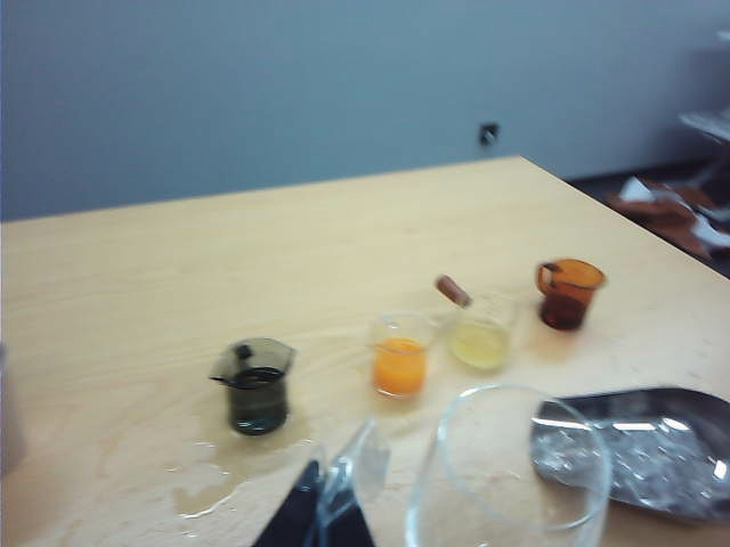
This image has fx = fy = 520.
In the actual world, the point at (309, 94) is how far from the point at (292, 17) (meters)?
Roughly 0.24 meters.
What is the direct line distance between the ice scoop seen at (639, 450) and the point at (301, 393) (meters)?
Roughly 0.28 meters.
